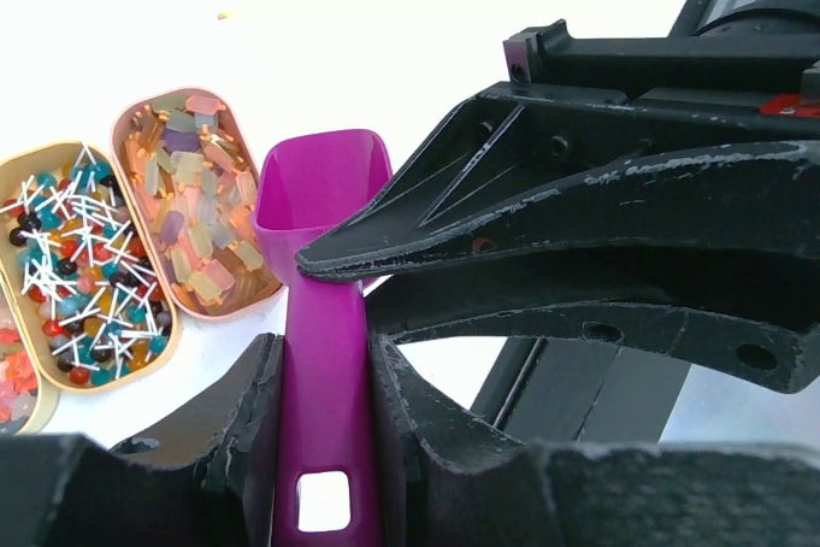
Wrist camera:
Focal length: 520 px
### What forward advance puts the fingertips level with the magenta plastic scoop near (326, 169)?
9.5 centimeters

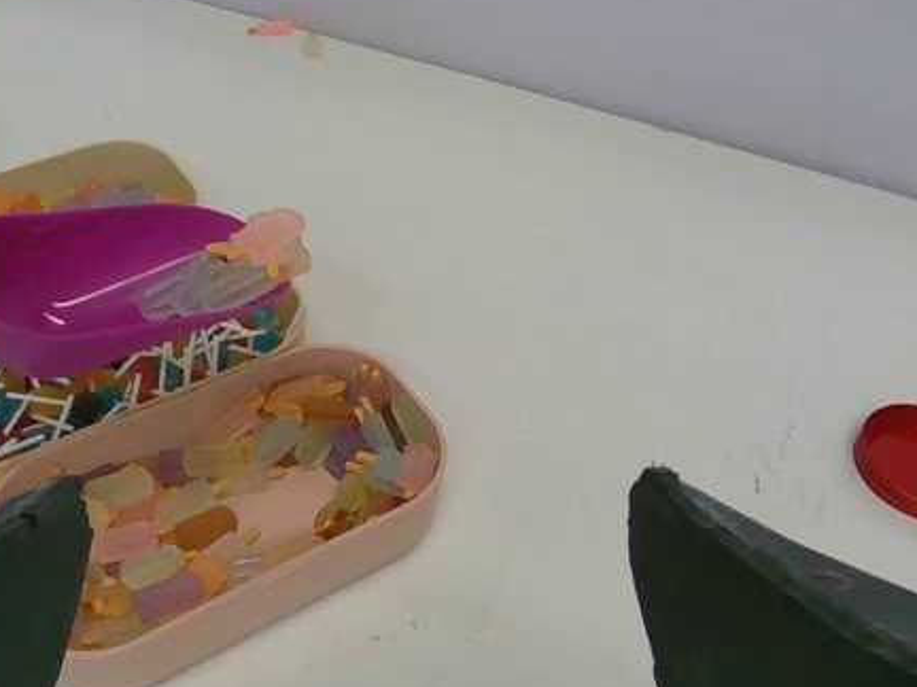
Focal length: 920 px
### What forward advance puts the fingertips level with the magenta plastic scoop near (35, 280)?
15.1 centimeters

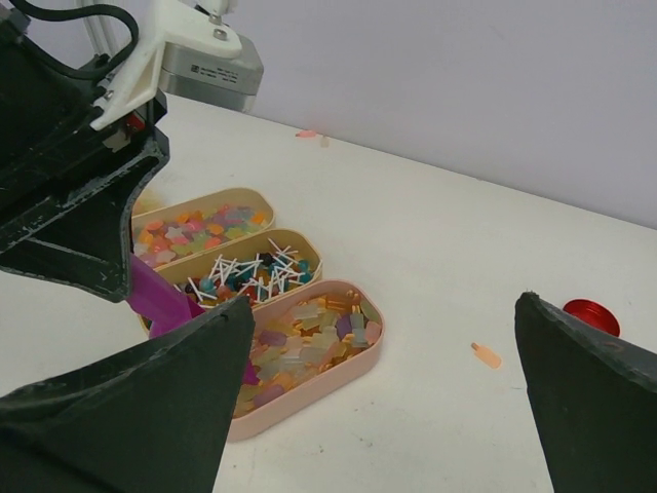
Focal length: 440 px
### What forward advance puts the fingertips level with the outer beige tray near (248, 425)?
4.1 centimeters

